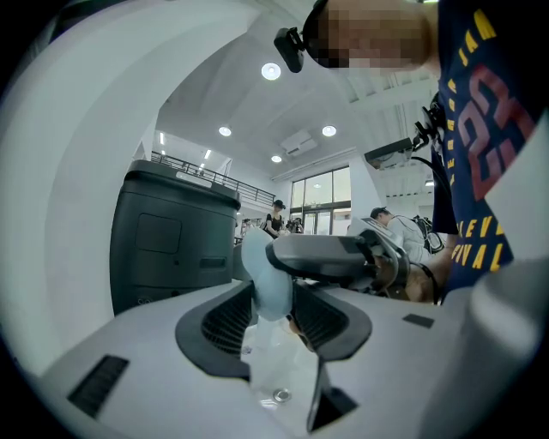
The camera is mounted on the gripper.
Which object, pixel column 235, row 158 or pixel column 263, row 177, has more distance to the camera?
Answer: Pixel column 263, row 177, by depth.
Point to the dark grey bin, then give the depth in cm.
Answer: column 171, row 240, 38 cm
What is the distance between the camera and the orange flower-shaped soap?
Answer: I don't see an orange flower-shaped soap.
